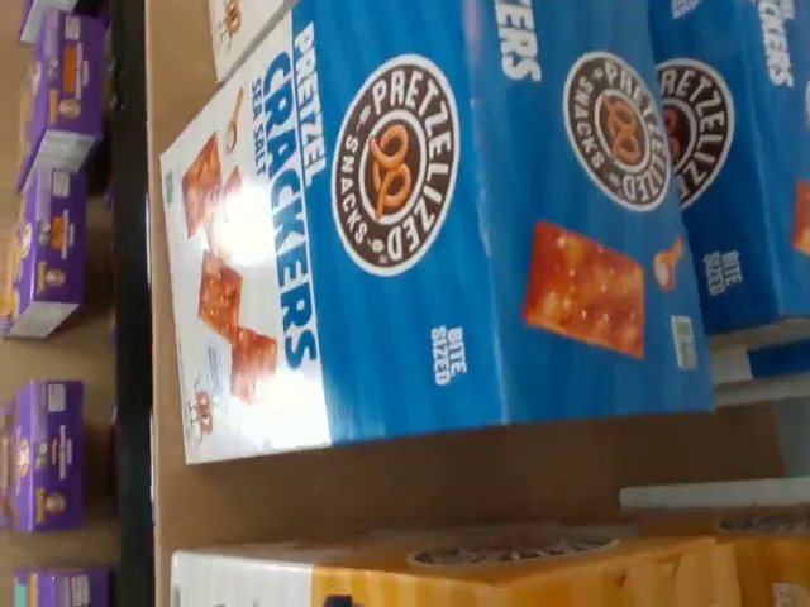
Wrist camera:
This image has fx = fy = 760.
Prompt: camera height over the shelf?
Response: 33.5 centimetres

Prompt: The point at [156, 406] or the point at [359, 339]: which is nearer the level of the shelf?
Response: the point at [156, 406]

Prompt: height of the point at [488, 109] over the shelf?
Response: 21.4 centimetres

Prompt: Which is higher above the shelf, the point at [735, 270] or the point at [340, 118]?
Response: the point at [735, 270]

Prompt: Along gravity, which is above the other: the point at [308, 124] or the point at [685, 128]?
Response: the point at [685, 128]

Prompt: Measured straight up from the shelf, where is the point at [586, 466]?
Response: 0.0 centimetres

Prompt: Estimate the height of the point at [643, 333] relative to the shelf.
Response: 21.7 centimetres

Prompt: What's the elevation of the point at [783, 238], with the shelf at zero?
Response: 21.0 centimetres

